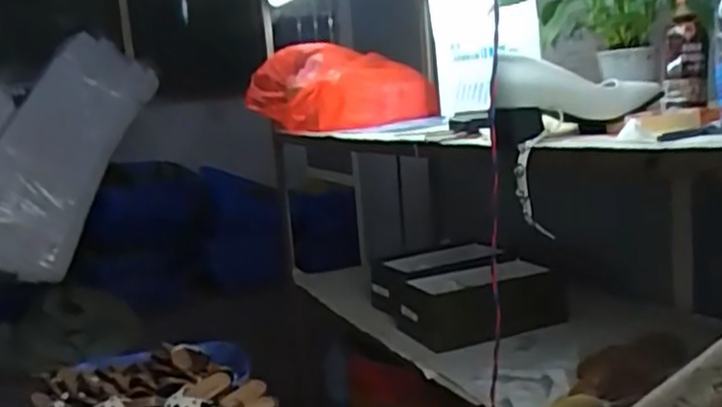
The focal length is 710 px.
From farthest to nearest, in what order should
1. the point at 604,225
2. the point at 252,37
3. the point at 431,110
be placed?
the point at 252,37 > the point at 431,110 > the point at 604,225

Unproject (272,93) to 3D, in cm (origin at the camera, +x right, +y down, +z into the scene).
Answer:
(-21.8, -27.0, 174.2)

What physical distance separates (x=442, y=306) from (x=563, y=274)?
266mm

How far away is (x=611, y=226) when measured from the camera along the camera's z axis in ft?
3.986

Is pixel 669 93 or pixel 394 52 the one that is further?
pixel 394 52

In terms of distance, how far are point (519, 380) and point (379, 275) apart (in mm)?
533

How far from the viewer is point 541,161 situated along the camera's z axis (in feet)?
2.930

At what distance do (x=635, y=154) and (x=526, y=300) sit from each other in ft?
2.219

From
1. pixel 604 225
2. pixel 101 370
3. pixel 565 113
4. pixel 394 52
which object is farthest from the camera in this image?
pixel 394 52

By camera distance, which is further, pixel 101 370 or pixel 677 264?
pixel 101 370

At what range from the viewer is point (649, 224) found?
118.9 cm

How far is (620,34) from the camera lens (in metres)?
1.011

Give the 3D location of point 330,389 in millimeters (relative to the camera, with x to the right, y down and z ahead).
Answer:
(-78, 480, 1831)

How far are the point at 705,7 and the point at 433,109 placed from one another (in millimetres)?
670

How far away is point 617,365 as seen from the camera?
1066mm

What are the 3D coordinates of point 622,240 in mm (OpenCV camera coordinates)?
(464, 65, 1255)

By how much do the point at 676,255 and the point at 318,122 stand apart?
78.4 cm

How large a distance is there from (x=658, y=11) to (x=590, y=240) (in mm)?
453

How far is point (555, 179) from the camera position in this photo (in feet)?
2.961

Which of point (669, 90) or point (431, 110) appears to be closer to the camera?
point (669, 90)

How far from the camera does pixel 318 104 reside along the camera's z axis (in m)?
1.596

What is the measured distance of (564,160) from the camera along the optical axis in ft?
2.899

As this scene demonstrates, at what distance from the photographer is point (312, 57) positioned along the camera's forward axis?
1.749 m
